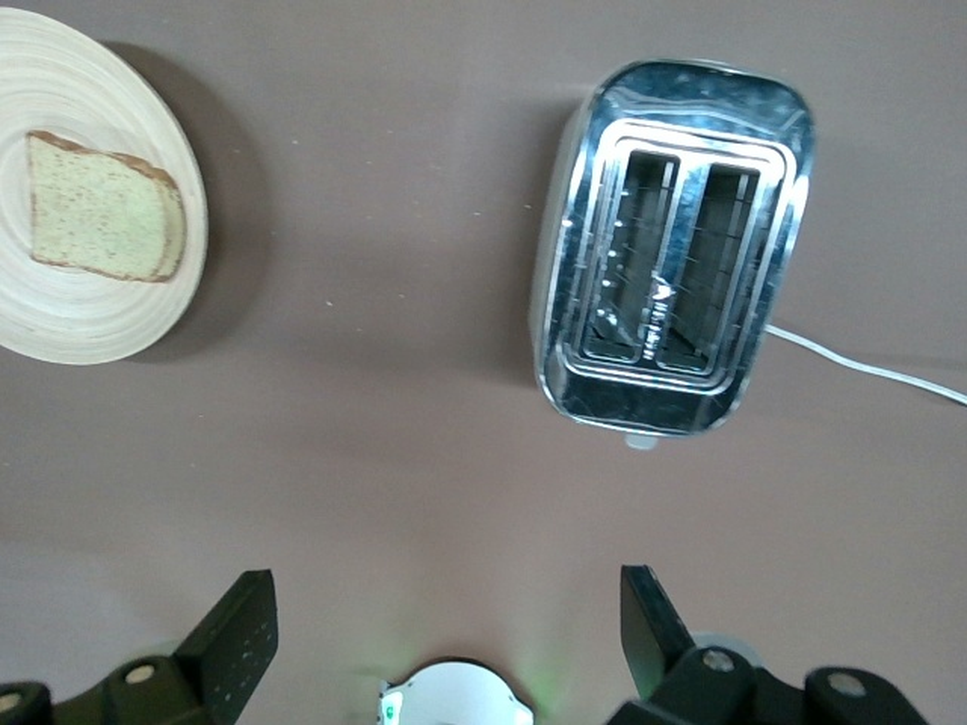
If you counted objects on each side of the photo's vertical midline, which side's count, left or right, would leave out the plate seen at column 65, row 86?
right
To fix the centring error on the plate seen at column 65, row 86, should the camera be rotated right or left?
left
